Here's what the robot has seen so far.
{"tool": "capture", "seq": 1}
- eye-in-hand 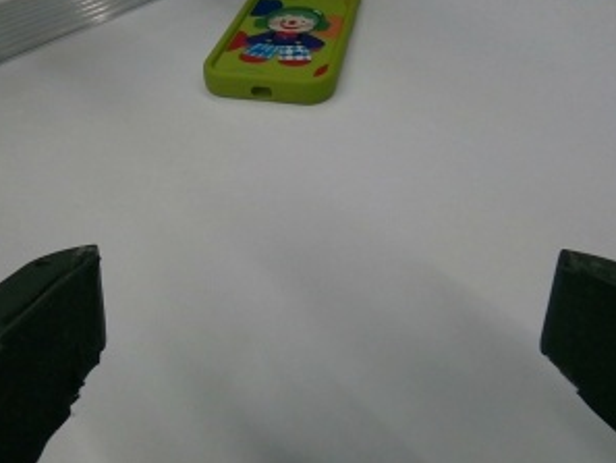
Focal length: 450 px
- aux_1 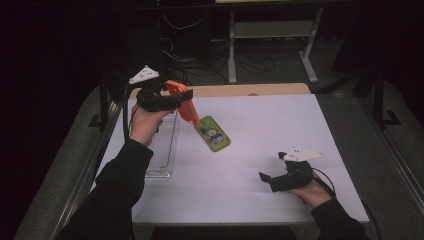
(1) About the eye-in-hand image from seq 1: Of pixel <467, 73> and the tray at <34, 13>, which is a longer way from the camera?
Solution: The tray at <34, 13>.
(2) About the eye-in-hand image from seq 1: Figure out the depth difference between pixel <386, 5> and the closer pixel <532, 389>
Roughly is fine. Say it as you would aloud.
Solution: Eighteen centimetres.
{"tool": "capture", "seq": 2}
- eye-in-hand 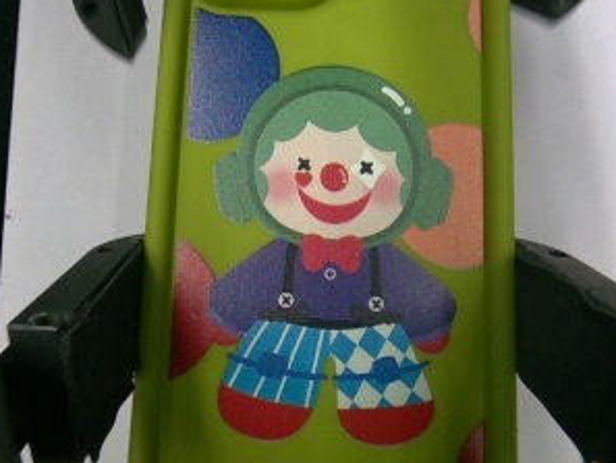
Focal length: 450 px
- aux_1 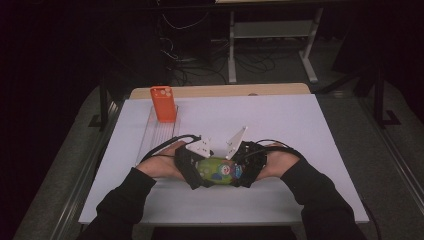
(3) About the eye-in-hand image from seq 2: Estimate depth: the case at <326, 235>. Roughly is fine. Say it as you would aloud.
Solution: Eight centimetres.
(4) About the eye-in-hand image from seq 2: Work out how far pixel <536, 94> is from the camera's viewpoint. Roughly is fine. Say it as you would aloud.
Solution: Twenty centimetres.
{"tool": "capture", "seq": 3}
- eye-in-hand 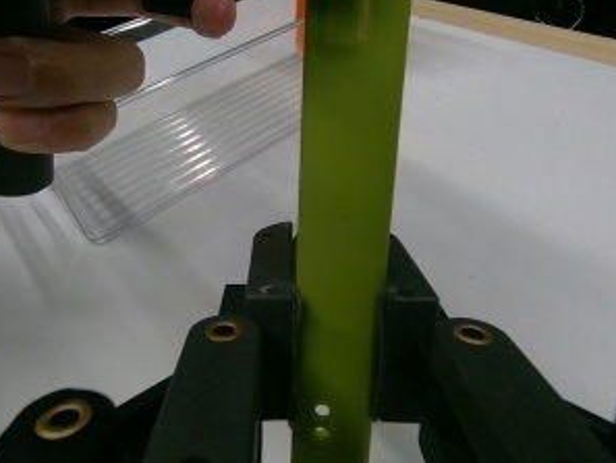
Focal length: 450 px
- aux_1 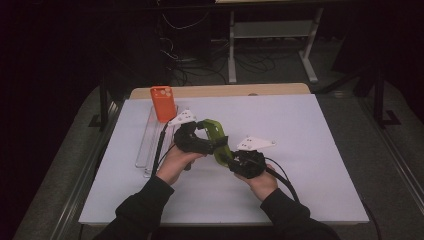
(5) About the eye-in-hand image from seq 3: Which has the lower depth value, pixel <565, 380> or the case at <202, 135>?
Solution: Pixel <565, 380>.
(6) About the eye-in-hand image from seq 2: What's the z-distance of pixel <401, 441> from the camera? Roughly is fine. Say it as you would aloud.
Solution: Eight centimetres.
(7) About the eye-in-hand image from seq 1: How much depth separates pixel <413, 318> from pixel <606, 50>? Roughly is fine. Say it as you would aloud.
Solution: Eleven centimetres.
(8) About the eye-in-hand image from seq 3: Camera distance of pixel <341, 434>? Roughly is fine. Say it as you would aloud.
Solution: Eight centimetres.
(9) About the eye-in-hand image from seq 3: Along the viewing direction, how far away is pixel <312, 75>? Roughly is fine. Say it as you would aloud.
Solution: Seven centimetres.
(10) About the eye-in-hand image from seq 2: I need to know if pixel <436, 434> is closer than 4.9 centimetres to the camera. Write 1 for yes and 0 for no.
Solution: 0
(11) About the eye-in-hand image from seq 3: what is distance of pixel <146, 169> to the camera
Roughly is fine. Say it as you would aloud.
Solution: Thirty centimetres.
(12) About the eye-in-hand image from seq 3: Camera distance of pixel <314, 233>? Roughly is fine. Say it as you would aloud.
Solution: Seven centimetres.
